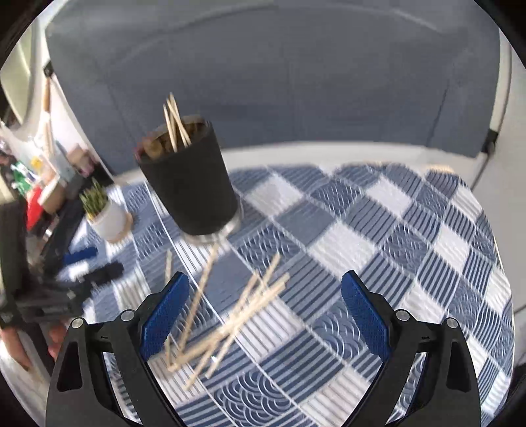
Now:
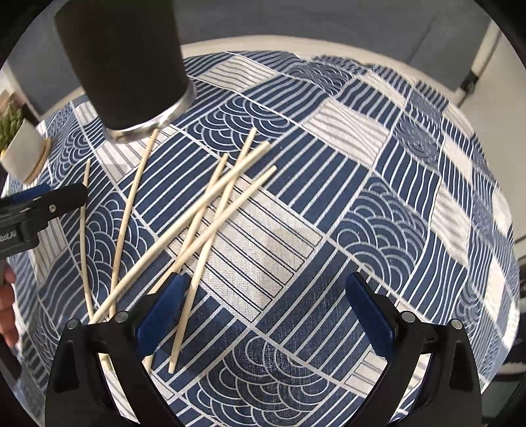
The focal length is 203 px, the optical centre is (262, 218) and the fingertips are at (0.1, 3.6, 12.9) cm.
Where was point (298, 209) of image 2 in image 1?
[295, 309]
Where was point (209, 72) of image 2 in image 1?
[253, 192]
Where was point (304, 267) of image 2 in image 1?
[289, 340]
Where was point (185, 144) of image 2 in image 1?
[234, 258]
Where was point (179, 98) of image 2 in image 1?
[231, 216]
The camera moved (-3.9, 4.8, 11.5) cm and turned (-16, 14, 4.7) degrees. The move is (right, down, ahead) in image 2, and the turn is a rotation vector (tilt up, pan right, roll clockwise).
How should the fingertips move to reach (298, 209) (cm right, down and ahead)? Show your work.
In image 1: (295, 309)
Lens distortion: too large to triangulate
Estimated depth ≈ 13.7 cm
Right of the camera = (x - centre x) × depth / focal length = (298 - 262) × 13.7 / 203 = 2.4 cm
Down from the camera = (y - centre y) × depth / focal length = (209 - 218) × 13.7 / 203 = -0.6 cm
From the fingertips = (right, down, depth) - fingertips = (2.4, -0.6, 13.7) - (0.1, 3.6, 12.9) = (2.3, -4.2, 0.8) cm
Between the fingers? no
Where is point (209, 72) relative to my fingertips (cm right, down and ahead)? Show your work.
In image 1: (253, 192)
Lens distortion: too large to triangulate
Estimated depth ≈ 20.1 cm
Right of the camera ≈ -6.7 cm
Down from the camera ≈ -18.5 cm
From the fingertips = (right, down, depth) - fingertips = (-6.7, -18.5, 20.1) - (0.1, 3.6, 12.9) = (-6.8, -22.1, 7.2) cm
Between the fingers? no
